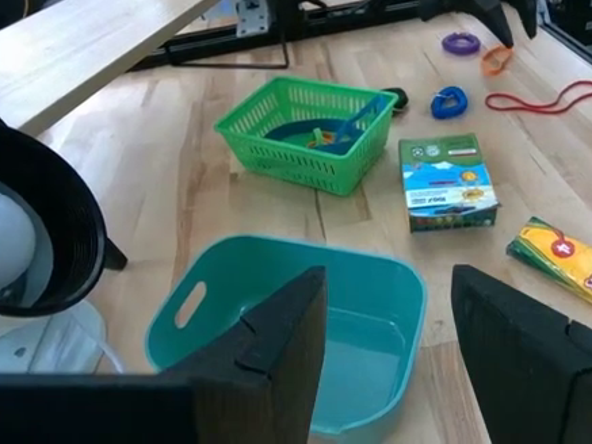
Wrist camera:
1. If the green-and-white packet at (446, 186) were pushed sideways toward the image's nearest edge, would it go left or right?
right
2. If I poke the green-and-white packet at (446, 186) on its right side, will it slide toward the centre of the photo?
yes
